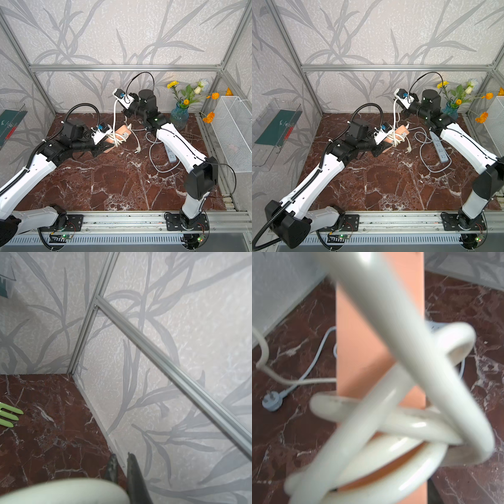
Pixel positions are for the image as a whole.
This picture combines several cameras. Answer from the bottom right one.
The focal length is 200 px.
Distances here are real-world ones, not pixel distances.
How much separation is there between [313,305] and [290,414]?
0.320m

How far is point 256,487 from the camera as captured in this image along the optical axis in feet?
1.217

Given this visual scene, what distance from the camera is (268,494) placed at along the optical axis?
364mm

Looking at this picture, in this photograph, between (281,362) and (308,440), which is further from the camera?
(281,362)

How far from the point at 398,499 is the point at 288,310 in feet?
2.092

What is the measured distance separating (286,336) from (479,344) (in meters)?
0.498

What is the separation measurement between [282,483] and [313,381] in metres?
0.197

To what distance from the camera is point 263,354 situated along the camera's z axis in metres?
0.514

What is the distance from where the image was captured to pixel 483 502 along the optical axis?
32.3cm

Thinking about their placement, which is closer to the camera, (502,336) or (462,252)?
(502,336)

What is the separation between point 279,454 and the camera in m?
0.396

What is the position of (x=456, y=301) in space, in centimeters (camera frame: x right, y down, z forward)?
(22.3, -20.4, 55.2)

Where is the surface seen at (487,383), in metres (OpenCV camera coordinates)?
(0.238, 0.011, 0.422)

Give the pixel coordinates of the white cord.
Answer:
(379, 430)

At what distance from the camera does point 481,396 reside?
41.0cm

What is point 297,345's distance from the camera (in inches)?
20.76

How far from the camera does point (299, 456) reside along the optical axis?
0.389 meters

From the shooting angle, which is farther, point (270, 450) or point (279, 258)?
point (279, 258)
